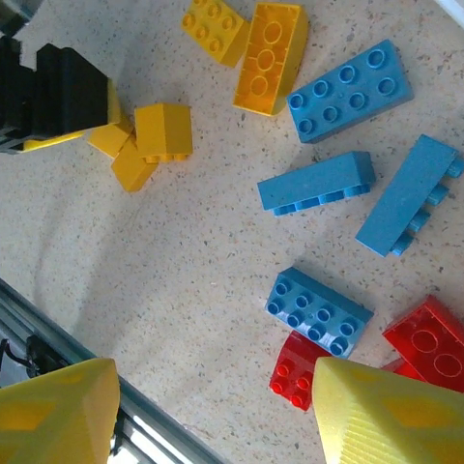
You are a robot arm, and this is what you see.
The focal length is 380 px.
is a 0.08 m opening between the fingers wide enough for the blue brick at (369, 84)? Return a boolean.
true
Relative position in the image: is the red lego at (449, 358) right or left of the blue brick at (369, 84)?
right
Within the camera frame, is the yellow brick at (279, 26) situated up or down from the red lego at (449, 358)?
up
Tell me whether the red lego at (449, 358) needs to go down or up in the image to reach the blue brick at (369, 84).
up
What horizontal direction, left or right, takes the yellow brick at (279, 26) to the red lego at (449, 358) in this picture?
right
